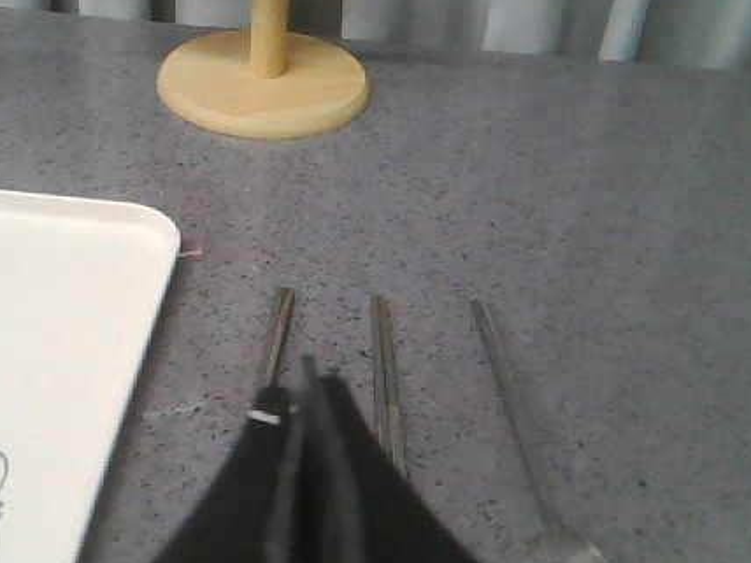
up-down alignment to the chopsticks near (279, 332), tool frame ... 12 cm down
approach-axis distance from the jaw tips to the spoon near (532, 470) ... 19 cm
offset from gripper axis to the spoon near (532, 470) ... 9 cm right / 15 cm down
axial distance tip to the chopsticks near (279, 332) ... 26 cm
